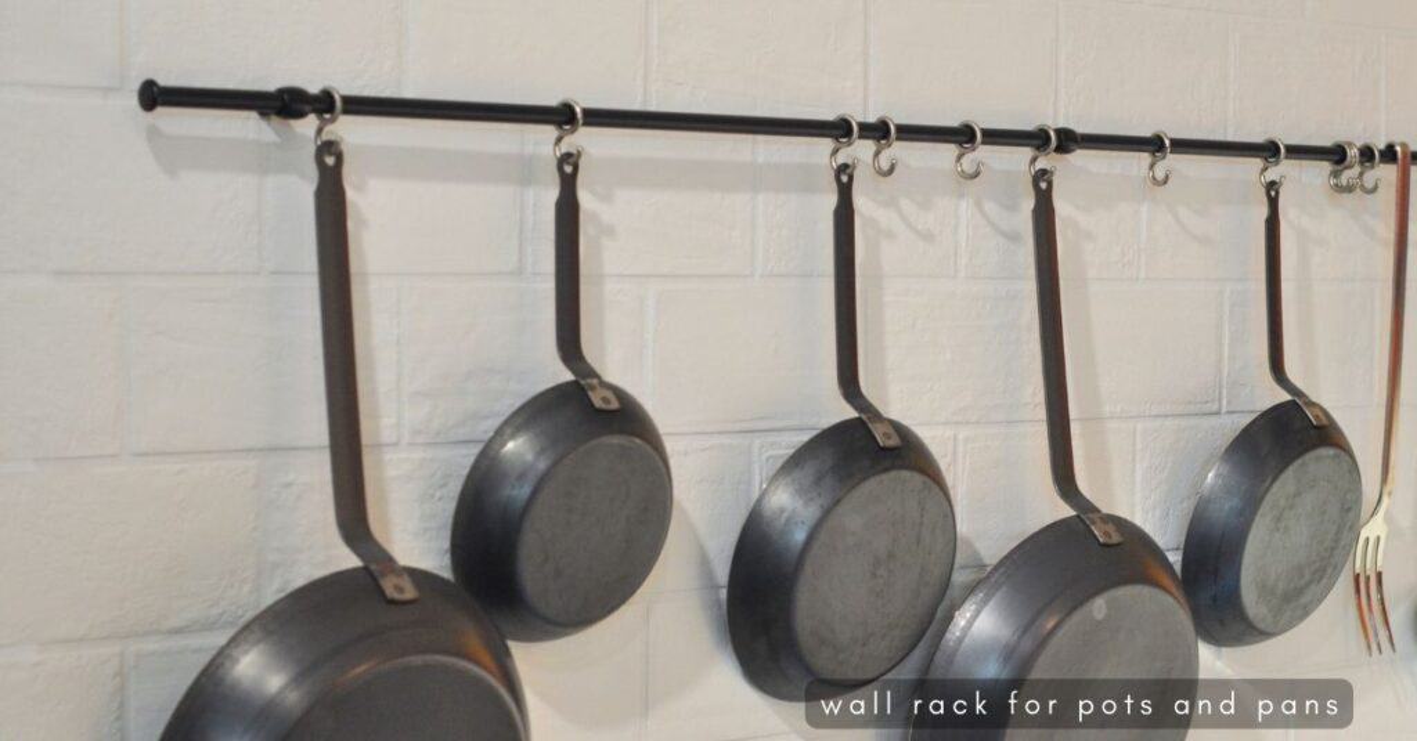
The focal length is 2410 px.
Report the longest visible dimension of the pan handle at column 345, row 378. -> 0.9 ft
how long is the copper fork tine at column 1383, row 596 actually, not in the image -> 0.3 ft
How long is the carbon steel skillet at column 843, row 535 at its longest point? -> 1.3 ft
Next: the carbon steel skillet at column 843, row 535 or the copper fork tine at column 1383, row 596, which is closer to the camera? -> the carbon steel skillet
